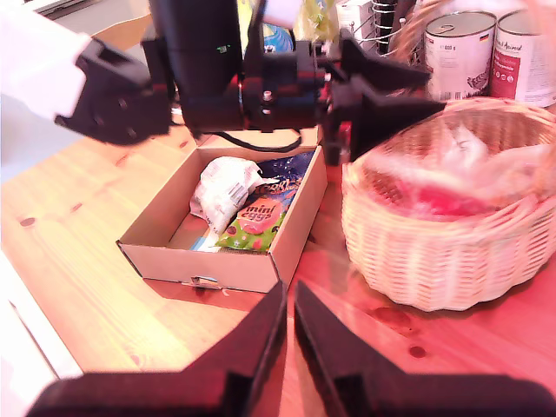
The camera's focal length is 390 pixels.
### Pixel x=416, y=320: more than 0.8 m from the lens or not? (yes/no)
no

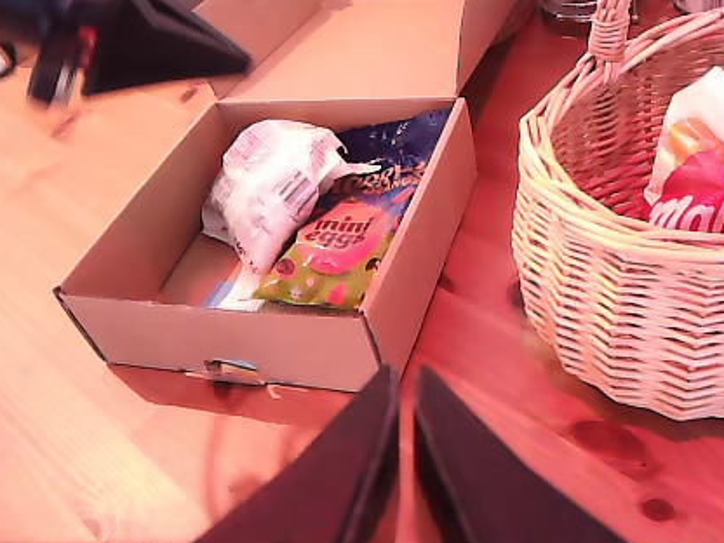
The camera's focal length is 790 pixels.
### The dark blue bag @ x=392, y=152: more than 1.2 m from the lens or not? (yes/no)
no

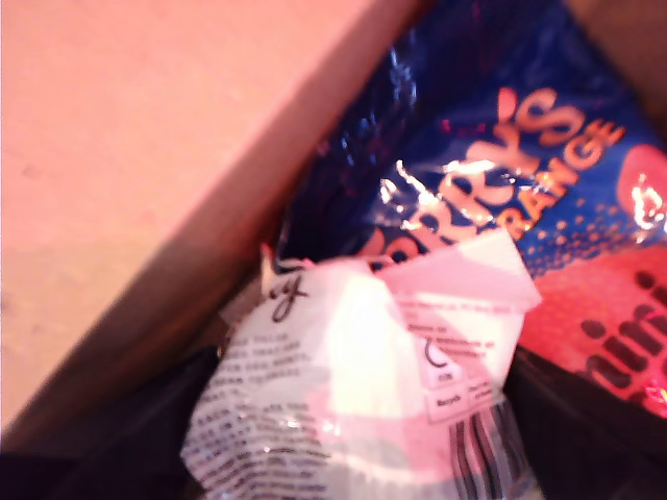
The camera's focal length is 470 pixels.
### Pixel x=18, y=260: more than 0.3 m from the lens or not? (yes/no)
no

